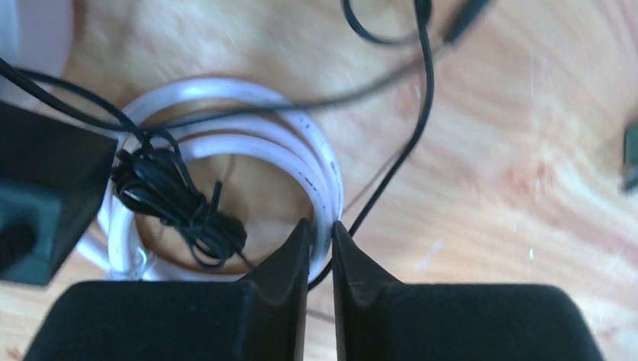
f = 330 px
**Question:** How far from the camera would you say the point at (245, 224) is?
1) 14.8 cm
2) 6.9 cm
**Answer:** 1) 14.8 cm

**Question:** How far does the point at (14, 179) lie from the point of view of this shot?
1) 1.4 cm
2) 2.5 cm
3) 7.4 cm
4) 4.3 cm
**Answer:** 3) 7.4 cm

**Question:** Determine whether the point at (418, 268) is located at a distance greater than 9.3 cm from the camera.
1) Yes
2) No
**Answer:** 1) Yes

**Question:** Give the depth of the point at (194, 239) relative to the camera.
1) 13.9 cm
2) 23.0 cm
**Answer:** 1) 13.9 cm

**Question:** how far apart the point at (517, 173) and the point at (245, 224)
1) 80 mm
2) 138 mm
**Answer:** 2) 138 mm

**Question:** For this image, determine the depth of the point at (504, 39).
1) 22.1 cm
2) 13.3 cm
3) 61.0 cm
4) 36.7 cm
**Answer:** 2) 13.3 cm

